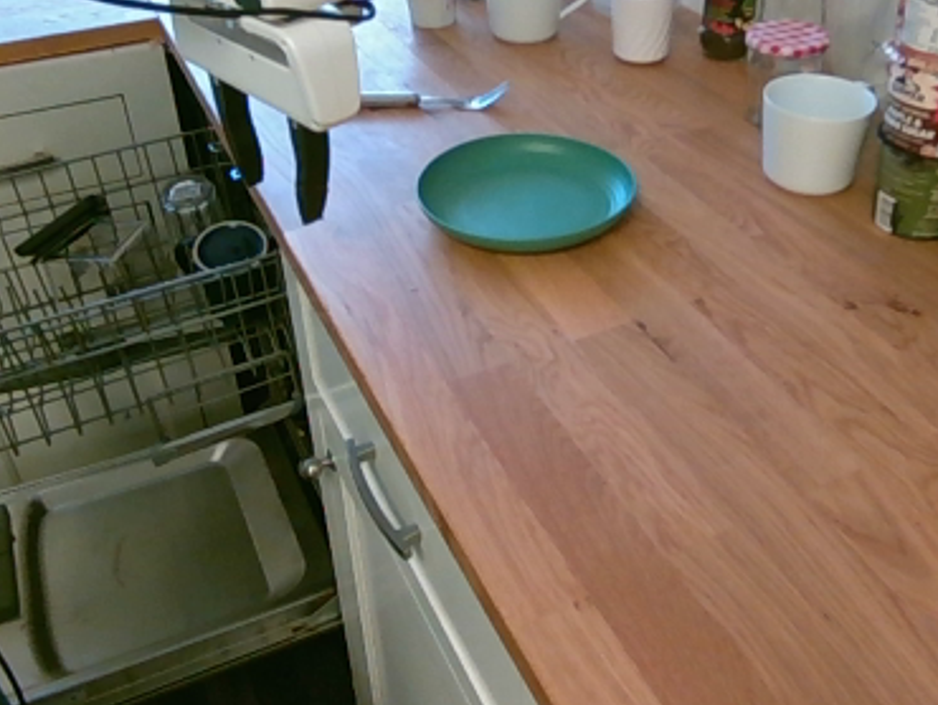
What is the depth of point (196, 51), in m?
0.75
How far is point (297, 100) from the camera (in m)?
0.67
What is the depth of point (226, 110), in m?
0.77
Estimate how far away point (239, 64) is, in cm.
70.9
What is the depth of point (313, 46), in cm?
64.0
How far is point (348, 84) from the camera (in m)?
0.67
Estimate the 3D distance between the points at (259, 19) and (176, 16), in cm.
15.2
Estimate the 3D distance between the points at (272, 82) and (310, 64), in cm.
5.6
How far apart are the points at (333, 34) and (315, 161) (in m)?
0.11
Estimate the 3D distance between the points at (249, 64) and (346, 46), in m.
0.09
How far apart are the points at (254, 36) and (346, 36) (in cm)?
7.4
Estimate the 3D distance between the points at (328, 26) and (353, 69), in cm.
3.4
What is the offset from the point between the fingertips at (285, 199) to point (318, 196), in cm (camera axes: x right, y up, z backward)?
3.6, 0.0, 4.1
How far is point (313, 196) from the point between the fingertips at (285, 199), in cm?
5.6
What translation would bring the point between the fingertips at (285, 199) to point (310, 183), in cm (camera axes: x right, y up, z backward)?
3.4, 0.9, 5.4
